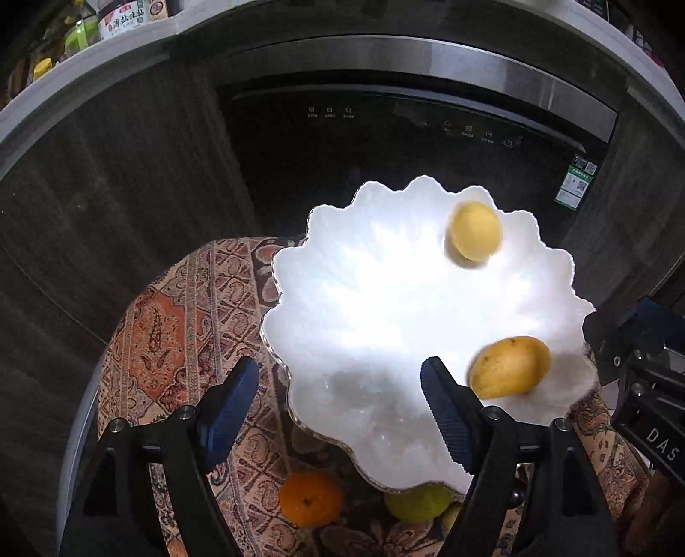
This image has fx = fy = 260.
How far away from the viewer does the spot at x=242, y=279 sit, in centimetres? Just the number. 28.6
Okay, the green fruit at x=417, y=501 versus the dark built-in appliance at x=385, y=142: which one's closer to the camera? green fruit
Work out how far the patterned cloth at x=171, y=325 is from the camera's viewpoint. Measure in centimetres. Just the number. 25.8
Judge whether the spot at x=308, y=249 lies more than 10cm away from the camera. Yes
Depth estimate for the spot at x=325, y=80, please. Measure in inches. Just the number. 10.6
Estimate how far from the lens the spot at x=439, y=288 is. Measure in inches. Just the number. 9.9
